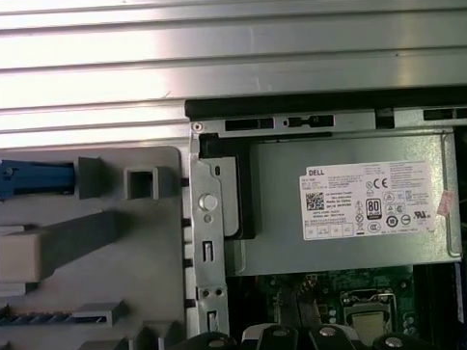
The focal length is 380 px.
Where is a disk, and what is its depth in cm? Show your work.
Pixel: (13, 178)
Edge pixels: (20, 161), (20, 195)
Size in pixels = 195 - 161 = 34 px
Actual size ~ 2.3 cm
Distance from the camera = focal length * actual size / size in pixels = 380 * 2.3 / 34 = 25.7 cm
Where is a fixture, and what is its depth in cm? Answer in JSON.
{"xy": [157, 239], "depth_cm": 37.0}
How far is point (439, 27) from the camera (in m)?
0.387
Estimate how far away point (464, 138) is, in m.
0.371
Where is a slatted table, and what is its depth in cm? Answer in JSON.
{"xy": [255, 16], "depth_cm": 38.3}
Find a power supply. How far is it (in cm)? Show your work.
Pixel: (351, 204)
Edge pixels: (220, 199), (455, 183)
Size in pixels = sqrt((455 - 220)**2 + (199 - 183)**2) = 236 px
Actual size ~ 13.7 cm
Distance from the camera = focal length * actual size / size in pixels = 380 * 13.7 / 236 = 22.1 cm
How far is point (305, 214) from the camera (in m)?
0.221
